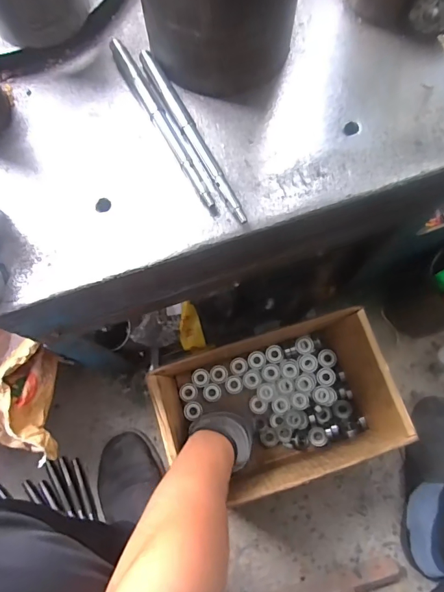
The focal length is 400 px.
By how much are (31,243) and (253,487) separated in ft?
1.324

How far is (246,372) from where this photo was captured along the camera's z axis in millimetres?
700

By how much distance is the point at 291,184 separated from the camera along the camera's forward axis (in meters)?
0.343

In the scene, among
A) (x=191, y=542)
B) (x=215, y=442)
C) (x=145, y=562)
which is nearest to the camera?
(x=145, y=562)

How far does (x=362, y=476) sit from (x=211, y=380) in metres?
0.299

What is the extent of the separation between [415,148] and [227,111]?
0.166 meters

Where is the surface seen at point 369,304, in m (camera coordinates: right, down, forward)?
(0.276, 0.015, 0.759)

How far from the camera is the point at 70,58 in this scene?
37.6 cm

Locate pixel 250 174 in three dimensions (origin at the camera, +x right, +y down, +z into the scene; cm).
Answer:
(2.5, -10.3, 34.3)

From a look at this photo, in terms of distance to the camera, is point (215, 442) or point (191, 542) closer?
point (191, 542)

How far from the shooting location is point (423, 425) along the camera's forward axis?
0.663 metres

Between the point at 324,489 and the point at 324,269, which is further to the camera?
the point at 324,489

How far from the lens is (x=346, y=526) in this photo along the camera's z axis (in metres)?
0.665

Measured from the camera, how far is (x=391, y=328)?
75.0cm

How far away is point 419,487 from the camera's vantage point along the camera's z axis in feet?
2.058

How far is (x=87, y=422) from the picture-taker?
2.310ft

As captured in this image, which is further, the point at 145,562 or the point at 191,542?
the point at 191,542

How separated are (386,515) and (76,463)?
1.714 ft

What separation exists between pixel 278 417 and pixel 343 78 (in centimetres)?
51.2

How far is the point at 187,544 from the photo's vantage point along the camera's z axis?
302 millimetres

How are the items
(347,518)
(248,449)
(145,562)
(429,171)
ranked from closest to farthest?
1. (145,562)
2. (429,171)
3. (248,449)
4. (347,518)

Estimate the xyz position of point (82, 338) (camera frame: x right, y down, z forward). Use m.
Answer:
(-0.152, 0.046, 0.439)

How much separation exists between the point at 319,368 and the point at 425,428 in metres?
0.193
